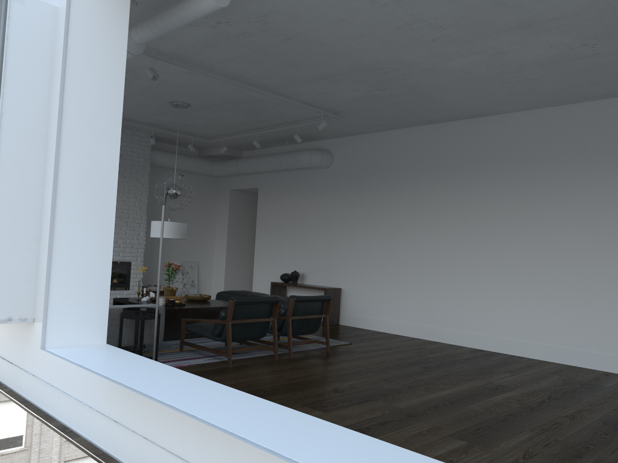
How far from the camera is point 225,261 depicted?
37.4ft

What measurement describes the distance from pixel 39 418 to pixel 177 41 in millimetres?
3663

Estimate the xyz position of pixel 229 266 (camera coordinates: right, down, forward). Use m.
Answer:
(-1.70, 0.75, 11.49)

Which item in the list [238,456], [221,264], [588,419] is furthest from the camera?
[221,264]

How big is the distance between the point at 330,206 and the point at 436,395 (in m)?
5.14

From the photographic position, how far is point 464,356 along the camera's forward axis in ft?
21.9

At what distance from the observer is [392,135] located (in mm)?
8565

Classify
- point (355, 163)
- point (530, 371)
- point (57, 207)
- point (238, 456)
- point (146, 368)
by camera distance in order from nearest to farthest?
point (238, 456) < point (146, 368) < point (57, 207) < point (530, 371) < point (355, 163)

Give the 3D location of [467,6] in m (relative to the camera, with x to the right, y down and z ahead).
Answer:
(1.27, -1.80, 4.29)

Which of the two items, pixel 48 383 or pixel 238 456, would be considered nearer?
pixel 238 456

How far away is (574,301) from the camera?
651 cm

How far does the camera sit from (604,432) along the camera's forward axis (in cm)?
390

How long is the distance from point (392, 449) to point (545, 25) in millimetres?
4152

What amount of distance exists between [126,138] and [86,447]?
24.2 feet

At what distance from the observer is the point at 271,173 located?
1056 centimetres

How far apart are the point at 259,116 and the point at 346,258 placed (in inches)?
109

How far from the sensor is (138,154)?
9.73 meters

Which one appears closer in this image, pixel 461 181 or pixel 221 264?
pixel 461 181

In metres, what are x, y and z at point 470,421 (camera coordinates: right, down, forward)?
(1.20, 1.41, 3.98)

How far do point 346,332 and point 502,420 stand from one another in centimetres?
422

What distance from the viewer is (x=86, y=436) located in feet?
10.6

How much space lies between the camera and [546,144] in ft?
22.5

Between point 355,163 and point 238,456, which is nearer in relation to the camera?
point 238,456
